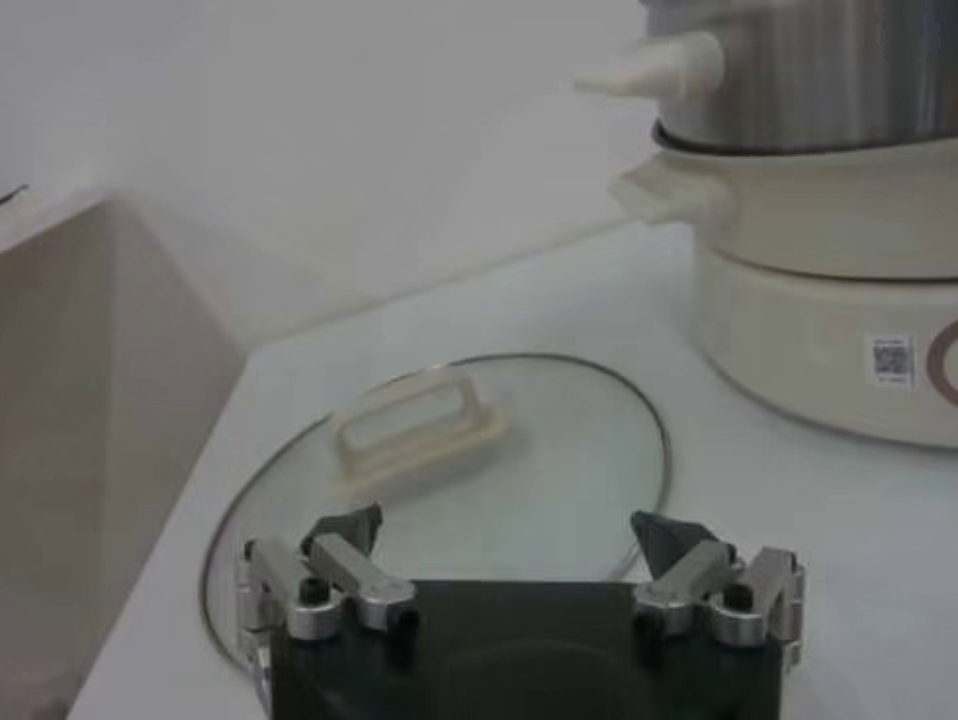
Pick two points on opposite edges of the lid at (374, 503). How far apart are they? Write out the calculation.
Physical size: about 28.0 cm
Edges: (213, 538), (666, 442)
Size in the image = sqrt((666 - 213)^2 + (538 - 442)^2) = 463 px
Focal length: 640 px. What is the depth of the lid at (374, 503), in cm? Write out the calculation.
Distance = focal length * physical size / size in the image = 640 * 28.0 / 463 = 38.7 cm
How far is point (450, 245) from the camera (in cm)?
66.9
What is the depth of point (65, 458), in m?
0.737
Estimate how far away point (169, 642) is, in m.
0.329
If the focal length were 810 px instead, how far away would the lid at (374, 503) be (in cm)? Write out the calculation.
Distance = focal length * physical size / size in the image = 810 * 28.0 / 463 = 49.0 cm
